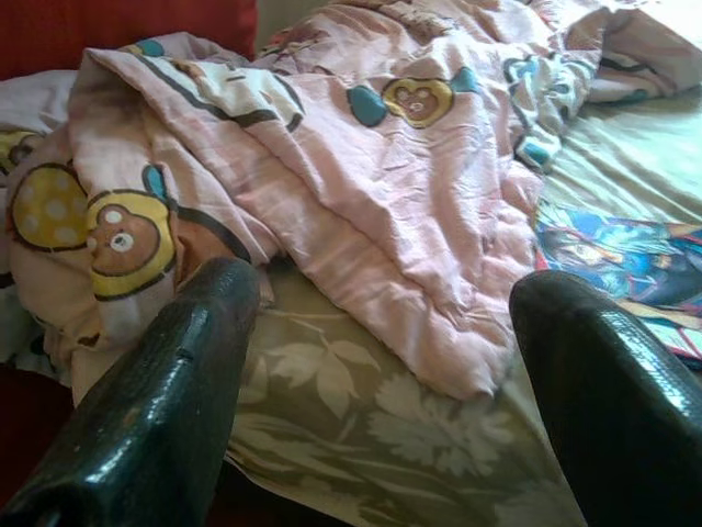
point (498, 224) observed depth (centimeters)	41.7
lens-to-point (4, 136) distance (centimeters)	38.5
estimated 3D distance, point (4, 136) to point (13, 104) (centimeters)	4.3
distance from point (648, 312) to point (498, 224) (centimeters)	14.2
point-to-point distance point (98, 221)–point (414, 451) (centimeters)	29.8
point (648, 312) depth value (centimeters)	35.7
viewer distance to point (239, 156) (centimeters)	37.5
